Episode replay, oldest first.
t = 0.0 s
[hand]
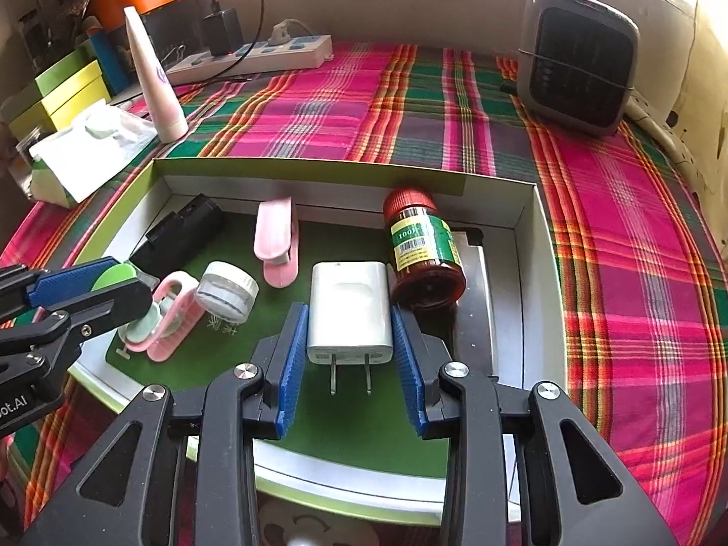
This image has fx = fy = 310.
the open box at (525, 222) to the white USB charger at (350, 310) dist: 10.1cm
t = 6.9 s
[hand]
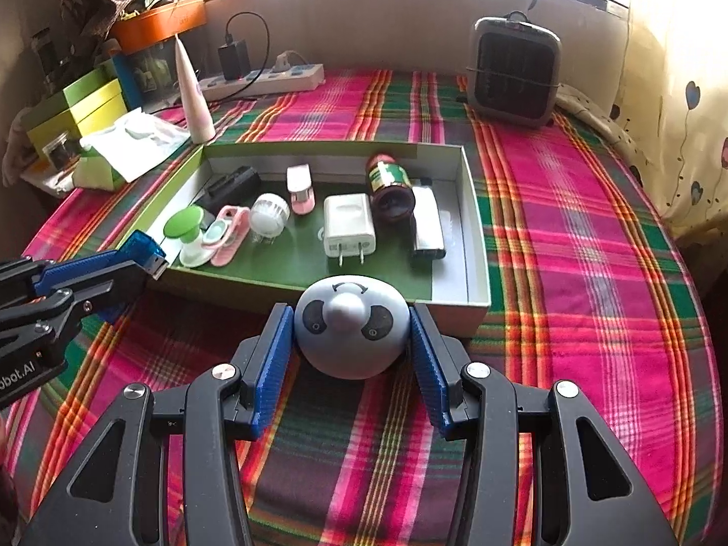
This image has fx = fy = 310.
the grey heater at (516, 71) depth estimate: 29.2cm
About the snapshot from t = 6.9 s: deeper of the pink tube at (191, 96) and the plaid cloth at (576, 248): the pink tube
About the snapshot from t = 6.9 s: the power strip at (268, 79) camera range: 45.0cm
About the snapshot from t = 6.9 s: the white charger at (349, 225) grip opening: 3.3cm
